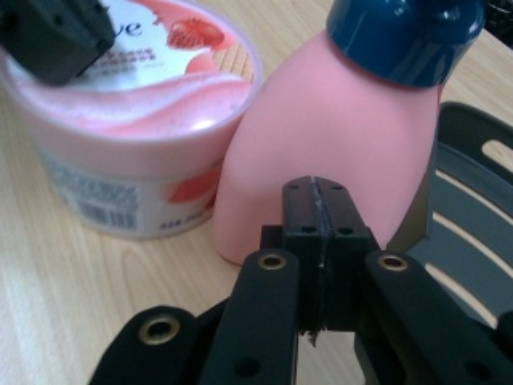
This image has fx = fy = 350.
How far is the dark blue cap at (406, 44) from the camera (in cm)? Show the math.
Actual size: about 3.2 cm
Edge pixels: (334, 44), (470, 44)
Size in the image = 470 - 334 = 136 px
Depth = focal length * actual size / size in the image = 350 * 3.2 / 136 = 8.2 cm
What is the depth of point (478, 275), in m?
0.202
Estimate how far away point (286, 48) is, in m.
0.293
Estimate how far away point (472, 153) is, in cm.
25.6
